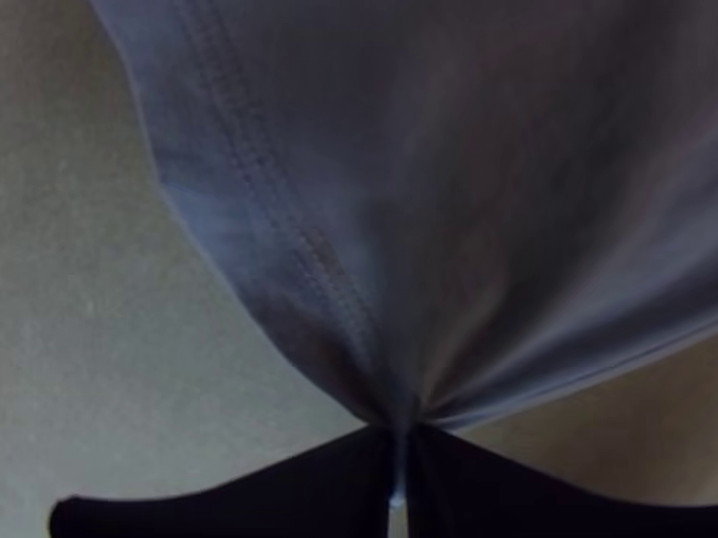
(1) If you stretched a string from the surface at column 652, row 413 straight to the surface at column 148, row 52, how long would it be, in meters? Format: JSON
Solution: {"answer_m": 0.145}
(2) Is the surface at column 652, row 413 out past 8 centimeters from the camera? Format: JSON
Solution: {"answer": true}
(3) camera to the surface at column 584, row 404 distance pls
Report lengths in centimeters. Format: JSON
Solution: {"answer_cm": 11.1}
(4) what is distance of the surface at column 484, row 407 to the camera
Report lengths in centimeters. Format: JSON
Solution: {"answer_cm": 10.6}
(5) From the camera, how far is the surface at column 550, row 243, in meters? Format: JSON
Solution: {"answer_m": 0.091}
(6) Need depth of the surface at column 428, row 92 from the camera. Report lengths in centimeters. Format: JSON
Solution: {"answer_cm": 8.0}
